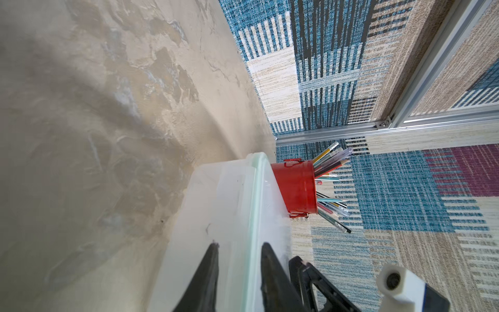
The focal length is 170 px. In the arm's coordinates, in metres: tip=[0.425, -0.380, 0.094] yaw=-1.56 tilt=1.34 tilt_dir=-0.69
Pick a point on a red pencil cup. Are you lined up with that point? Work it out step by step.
Red pencil cup: pixel (293, 173)
Spot straight below the gripper: (241, 250)
Error right in the picture ≈ 0.211 m
Error up in the picture ≈ 0.090 m
Picture right, in the arm's axes = (cos(yaw), sin(yaw)) = (cos(-1.56), sin(-1.56)) = (0.011, -1.000)
Picture up, in the arm's axes = (-sin(yaw), cos(yaw)) = (1.000, 0.011)
Move = error right * picture right + error up * picture up = 0.211 * (0.011, -1.000) + 0.090 * (1.000, 0.011) = (0.092, -0.210) m
New position = tip + move = (0.425, -0.380) + (0.092, -0.210) = (0.517, -0.590) m
Length of the move = sqrt(0.092^2 + (-0.210)^2) = 0.229 m
Lined up (within 0.02 m)? 0.229 >= 0.02, so no
